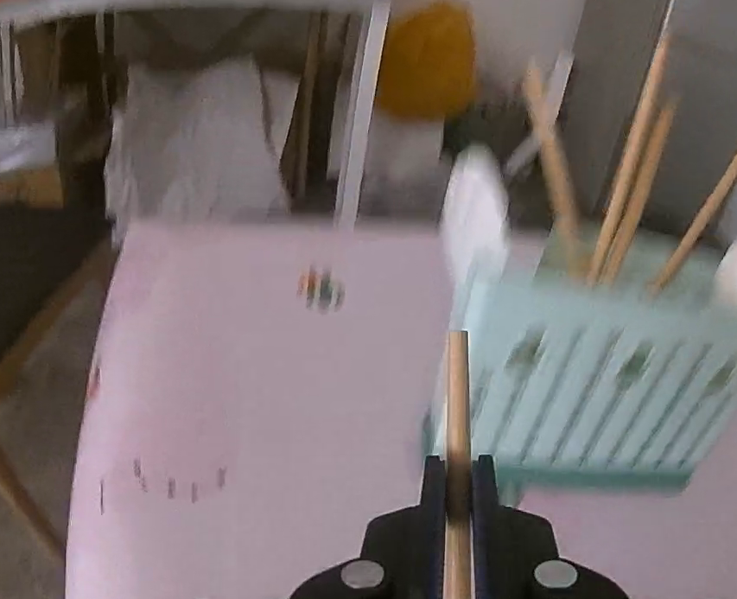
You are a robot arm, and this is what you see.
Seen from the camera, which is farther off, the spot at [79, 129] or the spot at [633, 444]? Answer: The spot at [79, 129]
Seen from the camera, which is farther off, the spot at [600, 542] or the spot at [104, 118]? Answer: The spot at [104, 118]
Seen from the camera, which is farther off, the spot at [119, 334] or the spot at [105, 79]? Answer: The spot at [105, 79]
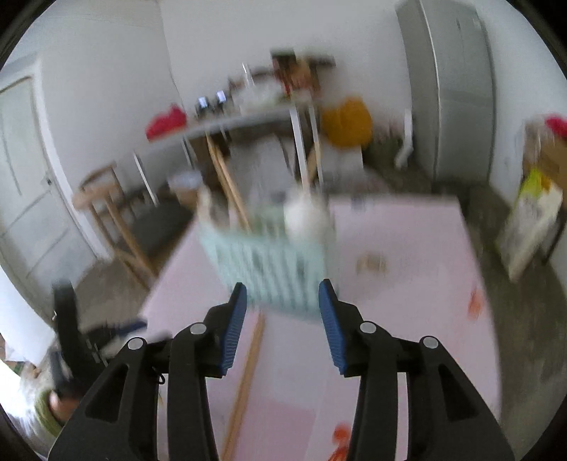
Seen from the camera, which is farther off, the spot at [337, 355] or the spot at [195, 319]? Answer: The spot at [195, 319]
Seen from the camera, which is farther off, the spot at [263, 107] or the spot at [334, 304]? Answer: The spot at [263, 107]
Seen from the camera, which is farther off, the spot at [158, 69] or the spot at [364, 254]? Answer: The spot at [158, 69]
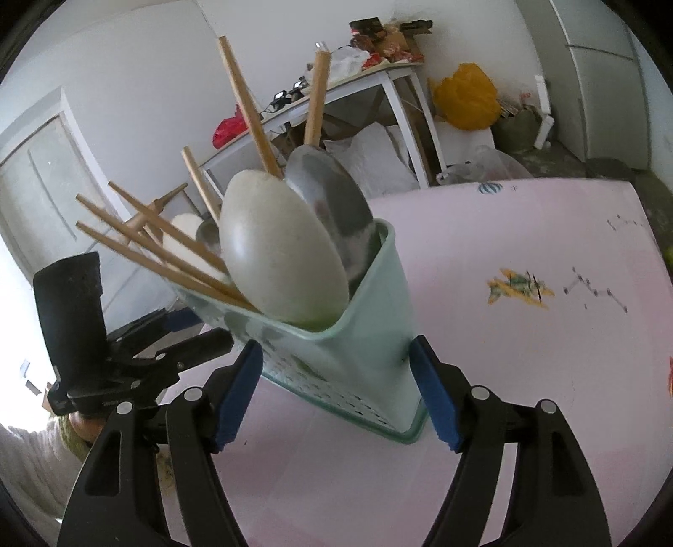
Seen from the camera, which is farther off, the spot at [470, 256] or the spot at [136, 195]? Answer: The spot at [136, 195]
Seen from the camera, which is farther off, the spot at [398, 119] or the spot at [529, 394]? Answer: The spot at [398, 119]
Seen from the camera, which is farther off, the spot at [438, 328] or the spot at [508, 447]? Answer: The spot at [438, 328]
